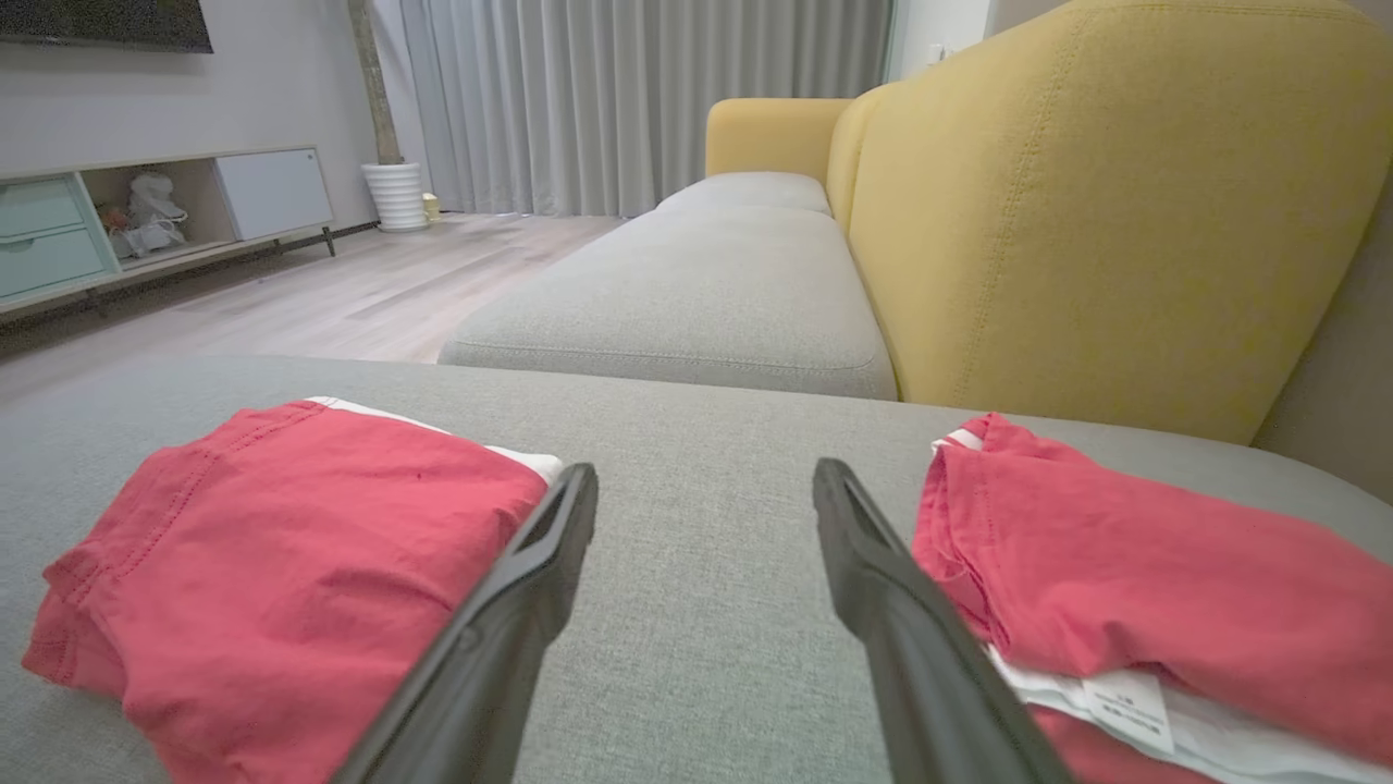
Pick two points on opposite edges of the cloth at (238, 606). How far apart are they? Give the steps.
True span: about 15.4 cm
Edges: (143, 730), (386, 415)
Span in pixels = sqrt((386 - 143)^2 + (730 - 415)^2) = 398 px
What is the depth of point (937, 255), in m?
0.56
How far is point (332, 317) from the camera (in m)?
1.79
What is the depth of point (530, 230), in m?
3.30
